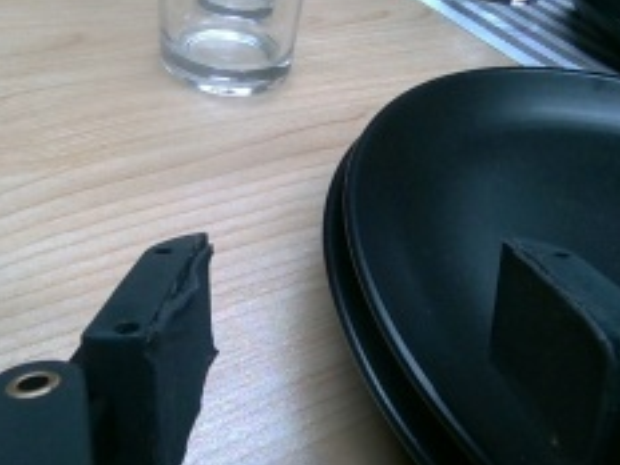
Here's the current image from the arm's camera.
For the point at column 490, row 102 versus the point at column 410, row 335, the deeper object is the point at column 490, row 102.
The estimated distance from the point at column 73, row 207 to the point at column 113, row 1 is 16.0 cm.
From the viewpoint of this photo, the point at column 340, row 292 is 12.9 cm away.
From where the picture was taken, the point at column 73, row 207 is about 17.7 cm away.
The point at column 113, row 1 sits 29.2 cm from the camera.
